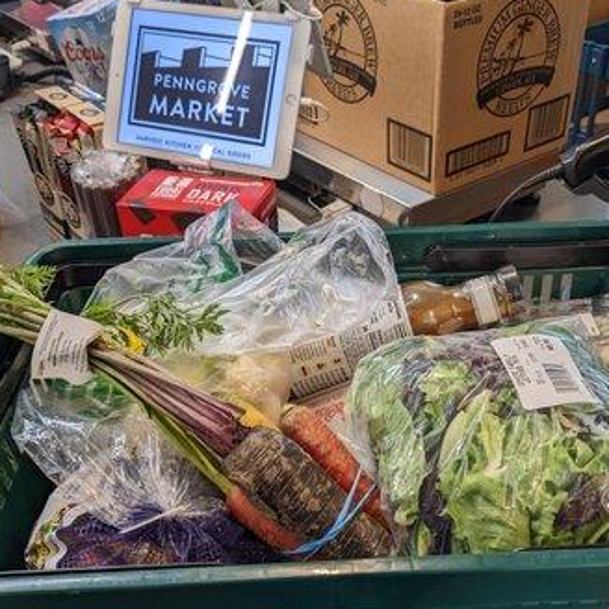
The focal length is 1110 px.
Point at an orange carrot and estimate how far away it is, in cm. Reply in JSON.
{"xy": [331, 455], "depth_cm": 86.0}
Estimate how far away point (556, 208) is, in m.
1.399
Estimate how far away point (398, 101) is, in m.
1.243
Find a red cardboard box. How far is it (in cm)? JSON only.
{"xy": [188, 201], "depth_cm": 111.3}
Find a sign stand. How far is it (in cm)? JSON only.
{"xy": [207, 86], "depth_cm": 119.4}
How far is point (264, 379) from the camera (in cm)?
91.3
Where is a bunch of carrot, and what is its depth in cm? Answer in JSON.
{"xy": [266, 465], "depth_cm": 80.6}
